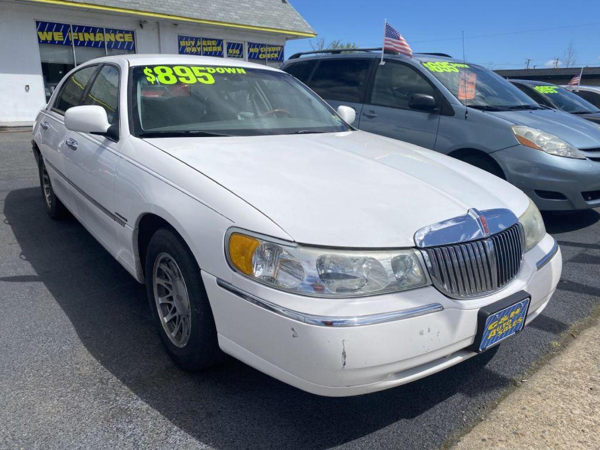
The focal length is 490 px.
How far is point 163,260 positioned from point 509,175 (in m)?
3.76

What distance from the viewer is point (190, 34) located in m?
17.0

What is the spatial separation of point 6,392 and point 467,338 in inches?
86.9

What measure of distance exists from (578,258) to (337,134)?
261cm

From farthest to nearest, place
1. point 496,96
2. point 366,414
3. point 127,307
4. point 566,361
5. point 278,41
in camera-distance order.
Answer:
1. point 278,41
2. point 496,96
3. point 127,307
4. point 566,361
5. point 366,414

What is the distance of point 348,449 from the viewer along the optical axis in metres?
2.13

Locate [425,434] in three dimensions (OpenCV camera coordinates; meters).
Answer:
(0.56, 0.95, 2.23)

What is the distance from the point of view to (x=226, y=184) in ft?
7.47

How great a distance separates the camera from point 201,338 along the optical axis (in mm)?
2338

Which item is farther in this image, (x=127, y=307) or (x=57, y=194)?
(x=57, y=194)

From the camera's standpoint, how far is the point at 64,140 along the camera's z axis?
3953mm

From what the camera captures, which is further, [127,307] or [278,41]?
[278,41]

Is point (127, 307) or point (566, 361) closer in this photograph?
point (566, 361)

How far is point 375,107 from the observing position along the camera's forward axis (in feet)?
19.9

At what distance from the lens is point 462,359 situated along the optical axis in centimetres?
219

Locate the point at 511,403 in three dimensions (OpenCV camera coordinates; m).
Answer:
(1.04, 0.88, 2.44)

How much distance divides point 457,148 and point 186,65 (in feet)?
10.2

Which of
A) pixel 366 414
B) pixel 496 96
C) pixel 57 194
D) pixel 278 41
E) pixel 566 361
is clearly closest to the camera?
pixel 366 414

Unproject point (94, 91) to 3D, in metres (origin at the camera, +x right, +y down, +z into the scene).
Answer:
(-1.60, -1.04, 3.85)

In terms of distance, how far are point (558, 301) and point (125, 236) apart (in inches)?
119

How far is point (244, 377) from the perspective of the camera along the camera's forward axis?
8.59ft

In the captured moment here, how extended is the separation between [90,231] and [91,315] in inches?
28.3

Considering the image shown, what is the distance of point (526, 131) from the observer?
4.94 m
